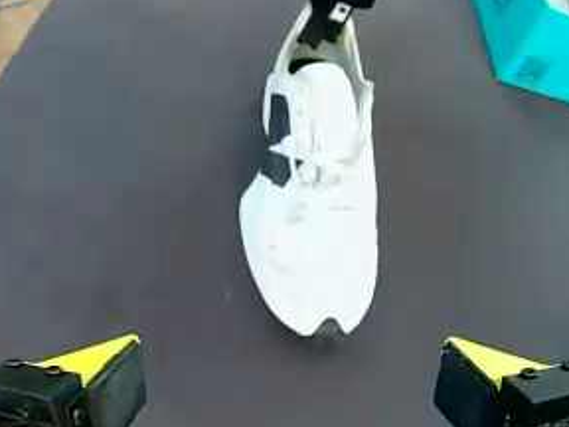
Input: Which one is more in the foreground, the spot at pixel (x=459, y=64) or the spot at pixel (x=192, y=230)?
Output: The spot at pixel (x=192, y=230)
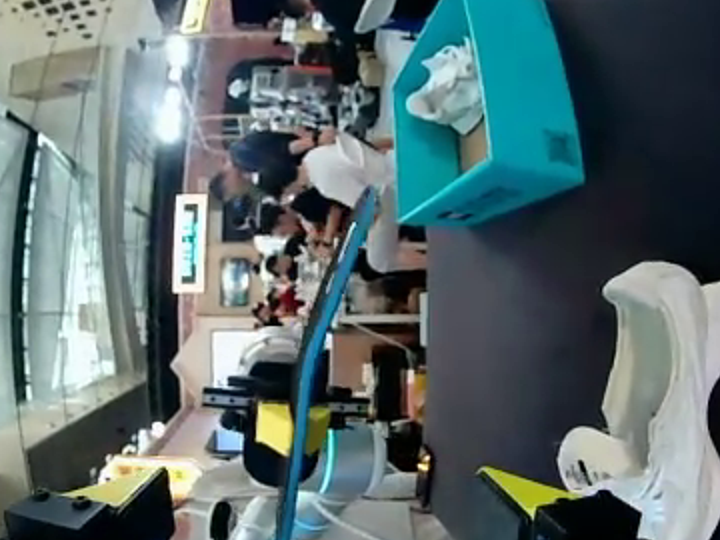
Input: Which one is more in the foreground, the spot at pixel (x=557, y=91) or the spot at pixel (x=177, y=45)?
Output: The spot at pixel (x=557, y=91)
